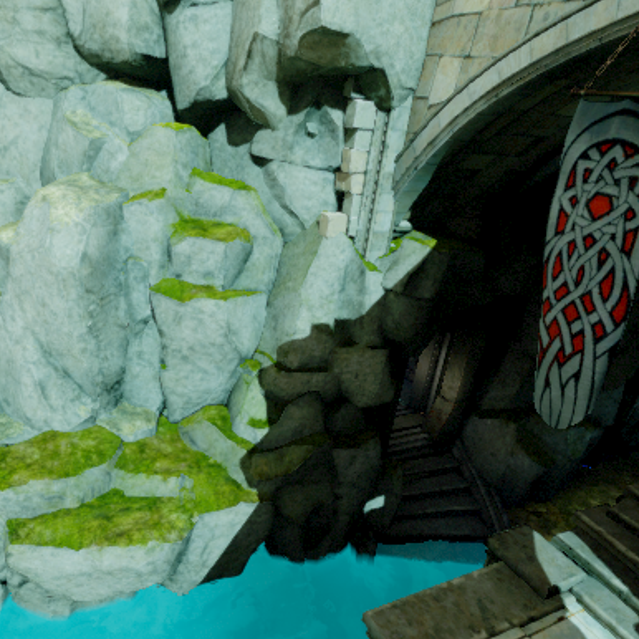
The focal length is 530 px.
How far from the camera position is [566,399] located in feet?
29.2

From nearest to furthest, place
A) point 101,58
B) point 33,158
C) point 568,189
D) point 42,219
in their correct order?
1. point 568,189
2. point 42,219
3. point 101,58
4. point 33,158

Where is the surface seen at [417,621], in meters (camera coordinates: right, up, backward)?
(1.14, -3.56, -5.94)

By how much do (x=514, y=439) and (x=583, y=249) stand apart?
27.8 ft

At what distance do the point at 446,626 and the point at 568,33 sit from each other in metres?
8.00

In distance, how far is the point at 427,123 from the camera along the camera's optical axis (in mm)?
10512

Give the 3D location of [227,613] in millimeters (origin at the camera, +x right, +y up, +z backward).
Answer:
(-2217, -7036, -11770)

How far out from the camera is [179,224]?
39.7 feet

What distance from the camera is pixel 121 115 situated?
1226cm

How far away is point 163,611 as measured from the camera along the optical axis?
1153 cm

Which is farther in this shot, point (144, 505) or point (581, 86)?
point (144, 505)

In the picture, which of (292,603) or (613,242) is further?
(292,603)

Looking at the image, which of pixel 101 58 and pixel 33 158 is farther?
pixel 33 158

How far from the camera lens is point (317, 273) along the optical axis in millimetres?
11695

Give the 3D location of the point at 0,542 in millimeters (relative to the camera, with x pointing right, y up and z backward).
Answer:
(-6369, -4443, -9624)

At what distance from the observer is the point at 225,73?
11762 millimetres

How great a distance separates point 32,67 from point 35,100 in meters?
0.72

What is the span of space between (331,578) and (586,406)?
809 cm

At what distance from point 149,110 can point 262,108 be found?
306cm

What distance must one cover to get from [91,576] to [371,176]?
9842mm

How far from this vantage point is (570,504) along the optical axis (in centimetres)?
1551

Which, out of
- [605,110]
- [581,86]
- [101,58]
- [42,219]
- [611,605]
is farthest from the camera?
[101,58]

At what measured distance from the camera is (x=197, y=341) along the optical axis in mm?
11864
